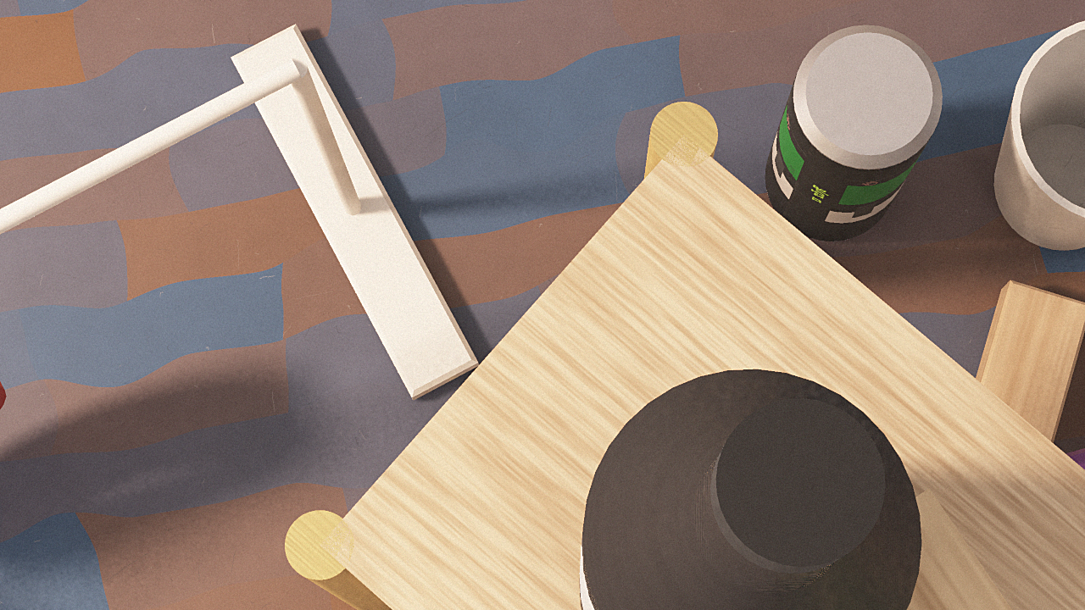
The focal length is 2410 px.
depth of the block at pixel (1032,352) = 94.7 cm
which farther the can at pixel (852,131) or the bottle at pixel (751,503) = the can
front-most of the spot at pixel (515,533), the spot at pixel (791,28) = the spot at pixel (515,533)
